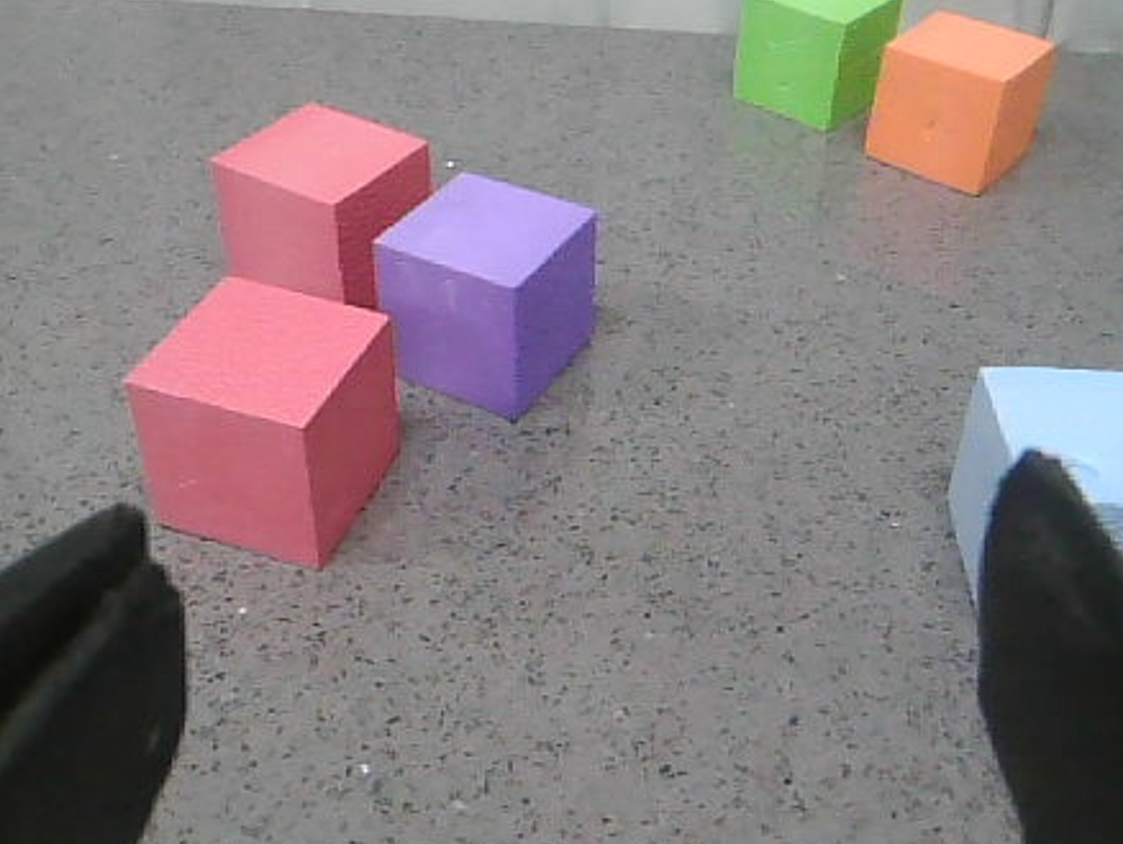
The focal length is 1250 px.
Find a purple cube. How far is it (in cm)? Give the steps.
Position in the image: (488, 265)
Edge pixels: (448, 393), (516, 188)
Apparent size = √((516 − 448)² + (393 − 188)²) = 216 px
Real size ≈ 8.1 cm
Depth = focal length × real size / apparent size = 1250 × 8.1 / 216 = 46.9 cm
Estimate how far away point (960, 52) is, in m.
0.59
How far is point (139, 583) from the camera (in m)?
0.09
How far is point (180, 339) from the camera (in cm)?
39.3
